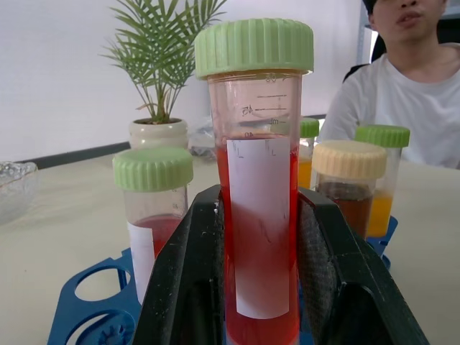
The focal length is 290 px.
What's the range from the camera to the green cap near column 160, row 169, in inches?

Close to 4.6 inches.

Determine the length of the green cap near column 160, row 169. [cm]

My estimate is 3.4 centimeters.

